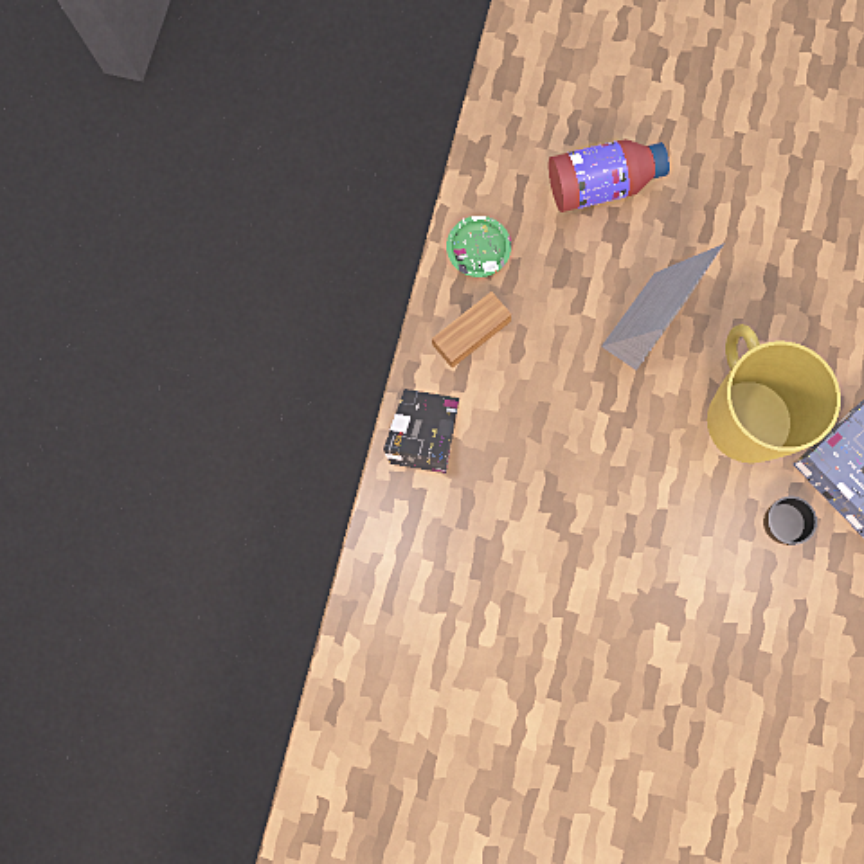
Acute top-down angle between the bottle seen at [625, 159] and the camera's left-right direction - 14°
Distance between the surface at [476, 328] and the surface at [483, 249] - 3.3 inches
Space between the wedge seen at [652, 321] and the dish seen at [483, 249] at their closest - 4.5 inches
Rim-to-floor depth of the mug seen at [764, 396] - 3.7 inches
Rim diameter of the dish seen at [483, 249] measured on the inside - 1.9 inches
